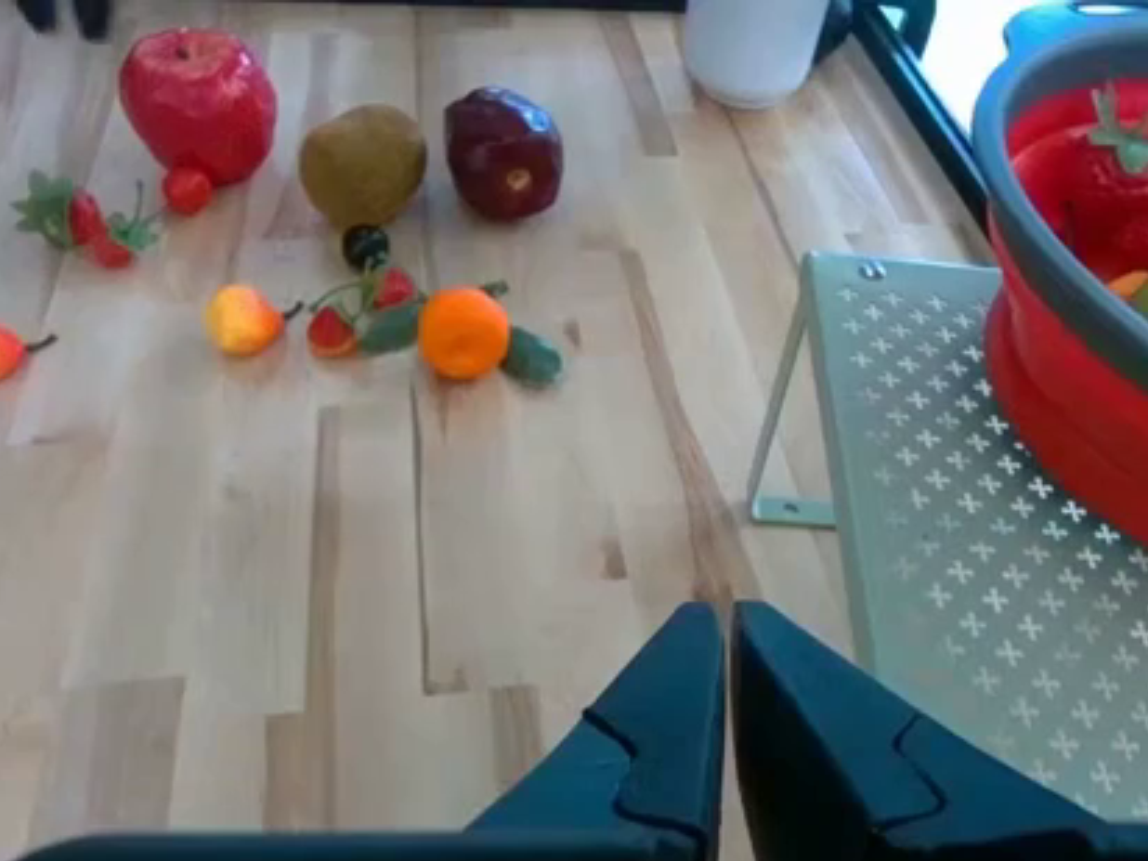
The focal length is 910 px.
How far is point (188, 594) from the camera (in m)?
0.360
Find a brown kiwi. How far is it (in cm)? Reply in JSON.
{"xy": [363, 163], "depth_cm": 47.7}
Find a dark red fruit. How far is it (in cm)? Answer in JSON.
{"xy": [502, 146], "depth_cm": 48.6}
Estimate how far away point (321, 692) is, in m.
0.343
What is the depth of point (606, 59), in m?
0.658
